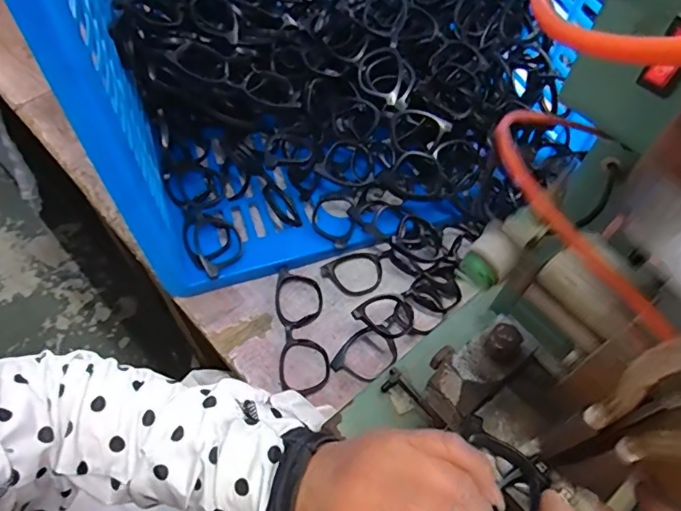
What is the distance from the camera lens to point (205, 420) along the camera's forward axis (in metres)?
0.306

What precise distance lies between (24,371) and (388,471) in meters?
0.229

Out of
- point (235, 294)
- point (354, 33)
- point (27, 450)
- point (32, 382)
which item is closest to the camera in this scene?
point (27, 450)

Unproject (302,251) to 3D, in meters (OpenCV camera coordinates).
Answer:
(-0.041, -0.004, 0.544)

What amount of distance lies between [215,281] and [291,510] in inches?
11.50

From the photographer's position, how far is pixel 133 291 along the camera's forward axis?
134.0 cm

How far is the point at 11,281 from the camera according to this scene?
1347 millimetres

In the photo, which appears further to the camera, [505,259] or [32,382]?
[32,382]

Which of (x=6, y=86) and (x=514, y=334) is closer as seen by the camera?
(x=514, y=334)

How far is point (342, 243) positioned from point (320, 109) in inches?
6.46

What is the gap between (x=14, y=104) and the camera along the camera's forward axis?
67.2cm

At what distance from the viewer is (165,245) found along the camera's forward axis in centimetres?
48.7

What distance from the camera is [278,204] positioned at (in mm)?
564

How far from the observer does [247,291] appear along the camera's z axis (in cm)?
53.4

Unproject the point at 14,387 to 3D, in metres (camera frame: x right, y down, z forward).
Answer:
(-0.188, 0.077, 0.298)

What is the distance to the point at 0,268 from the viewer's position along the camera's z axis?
1.401 meters

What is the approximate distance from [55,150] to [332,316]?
15.85 inches

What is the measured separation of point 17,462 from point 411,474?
0.212 metres

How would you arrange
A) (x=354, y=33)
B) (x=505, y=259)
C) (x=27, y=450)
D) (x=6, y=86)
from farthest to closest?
(x=6, y=86) > (x=354, y=33) > (x=27, y=450) > (x=505, y=259)

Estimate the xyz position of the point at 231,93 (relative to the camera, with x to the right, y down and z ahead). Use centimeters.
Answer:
(-11.8, -17.5, 56.3)

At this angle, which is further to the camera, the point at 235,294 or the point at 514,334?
the point at 235,294

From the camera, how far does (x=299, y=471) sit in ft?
0.910

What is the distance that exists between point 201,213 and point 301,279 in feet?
0.407
